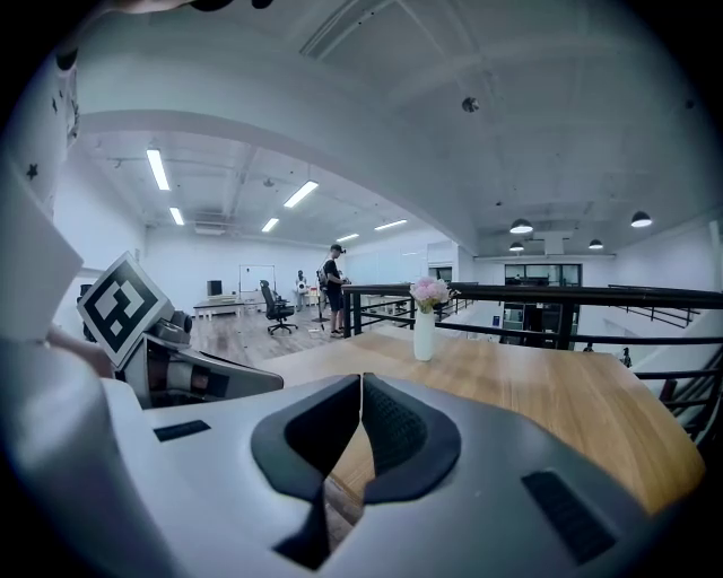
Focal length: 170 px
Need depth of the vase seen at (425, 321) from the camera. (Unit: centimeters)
Roughly 56 centimeters
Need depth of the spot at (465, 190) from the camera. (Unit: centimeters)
Roughly 319 centimeters
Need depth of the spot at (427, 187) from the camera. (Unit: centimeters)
Roughly 242 centimeters
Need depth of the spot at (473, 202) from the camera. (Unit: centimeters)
Roughly 358 centimeters
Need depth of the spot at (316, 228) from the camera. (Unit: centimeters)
Roughly 566 centimeters
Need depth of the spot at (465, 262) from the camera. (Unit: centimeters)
Roughly 486 centimeters
